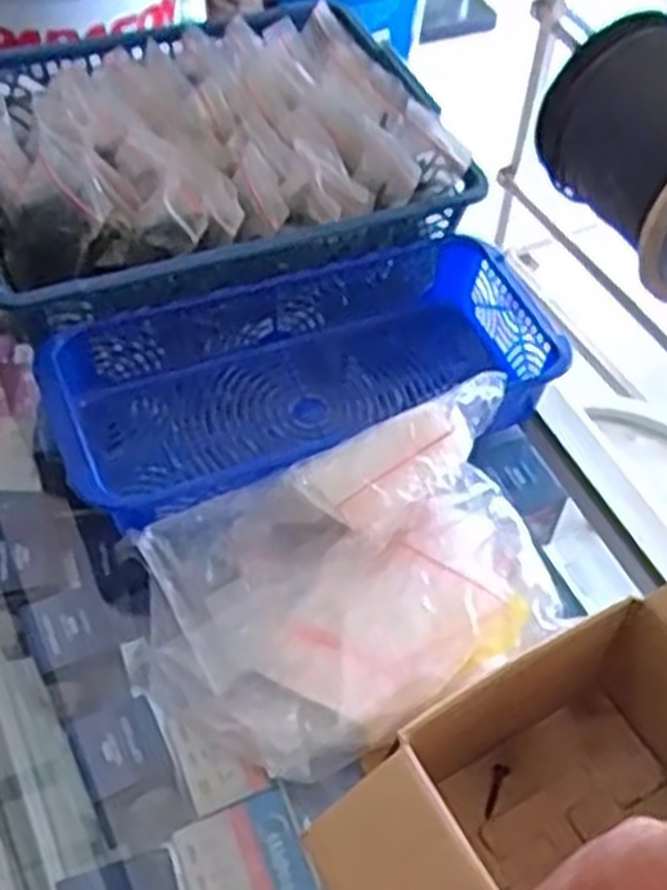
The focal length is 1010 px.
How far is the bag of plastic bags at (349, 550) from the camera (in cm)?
46.2
